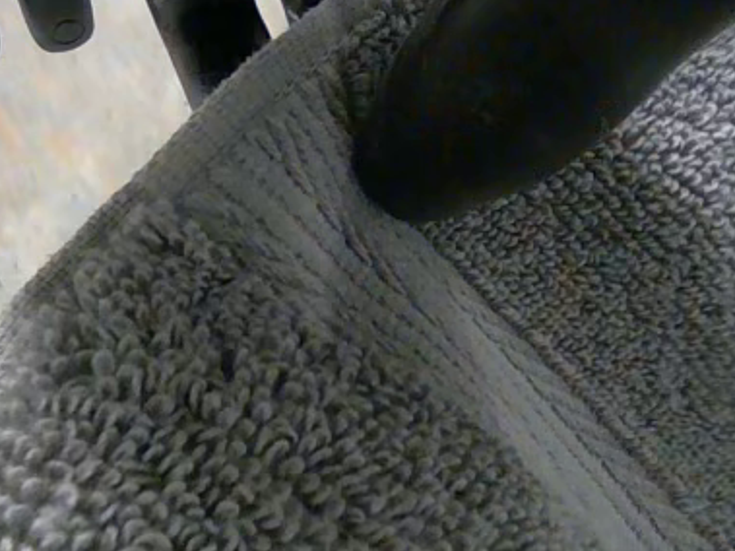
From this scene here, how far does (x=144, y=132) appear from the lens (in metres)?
0.701

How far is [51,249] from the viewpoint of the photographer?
0.690 meters

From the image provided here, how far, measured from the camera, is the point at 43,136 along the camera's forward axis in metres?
0.687

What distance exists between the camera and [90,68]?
0.690 m

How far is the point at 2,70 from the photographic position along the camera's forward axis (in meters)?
0.679

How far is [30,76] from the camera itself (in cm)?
68.2

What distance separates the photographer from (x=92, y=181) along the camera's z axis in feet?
2.282

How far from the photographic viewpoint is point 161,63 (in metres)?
0.702
